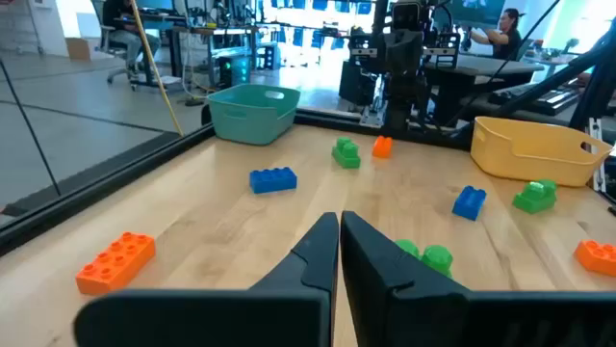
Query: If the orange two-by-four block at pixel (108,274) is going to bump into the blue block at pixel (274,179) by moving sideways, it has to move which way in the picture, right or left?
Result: right
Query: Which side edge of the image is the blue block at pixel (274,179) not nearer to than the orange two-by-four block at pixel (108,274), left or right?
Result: left
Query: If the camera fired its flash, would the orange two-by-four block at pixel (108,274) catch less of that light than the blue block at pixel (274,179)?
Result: no
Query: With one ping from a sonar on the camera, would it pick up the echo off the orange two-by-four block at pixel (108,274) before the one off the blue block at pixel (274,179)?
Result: yes
